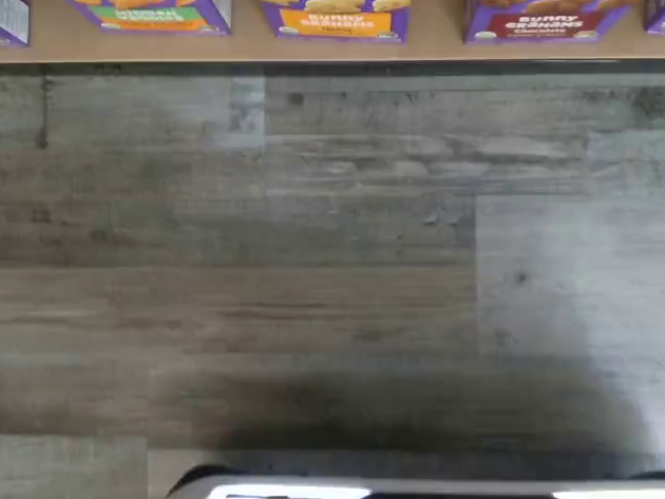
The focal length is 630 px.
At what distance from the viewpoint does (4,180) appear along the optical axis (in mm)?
781

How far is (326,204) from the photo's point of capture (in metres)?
0.752

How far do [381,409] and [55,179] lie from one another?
47.6 cm

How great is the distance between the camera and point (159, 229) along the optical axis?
766mm

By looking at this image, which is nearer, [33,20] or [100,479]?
[33,20]

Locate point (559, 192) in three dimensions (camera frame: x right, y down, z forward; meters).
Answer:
(0.263, -0.066, 0.734)

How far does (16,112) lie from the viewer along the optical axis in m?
0.782

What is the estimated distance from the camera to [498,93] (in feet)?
2.439

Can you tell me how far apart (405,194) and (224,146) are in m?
0.223

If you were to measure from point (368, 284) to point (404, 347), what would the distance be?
3.35 inches

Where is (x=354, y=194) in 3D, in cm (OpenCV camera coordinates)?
(2.6, -6.5, 75.0)

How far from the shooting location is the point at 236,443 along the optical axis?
751 mm

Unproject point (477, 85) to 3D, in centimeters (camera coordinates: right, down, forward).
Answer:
(16.9, -19.0, 74.5)

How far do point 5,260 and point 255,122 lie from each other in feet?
1.129

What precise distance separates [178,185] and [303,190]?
149 mm

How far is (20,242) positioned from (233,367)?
0.299 meters

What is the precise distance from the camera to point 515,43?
669 mm

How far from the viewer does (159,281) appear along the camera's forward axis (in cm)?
76.4

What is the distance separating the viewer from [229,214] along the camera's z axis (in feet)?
2.494

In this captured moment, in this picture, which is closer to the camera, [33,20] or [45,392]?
[33,20]
